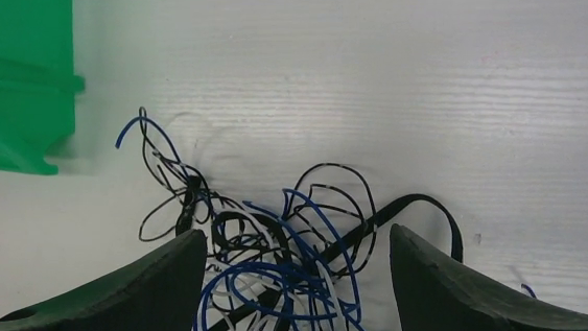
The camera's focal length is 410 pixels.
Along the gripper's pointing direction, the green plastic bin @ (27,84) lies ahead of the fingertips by 0.100 m.
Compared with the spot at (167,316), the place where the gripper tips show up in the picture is higher.
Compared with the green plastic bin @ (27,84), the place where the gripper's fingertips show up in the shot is lower.
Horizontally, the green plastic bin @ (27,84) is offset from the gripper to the left.
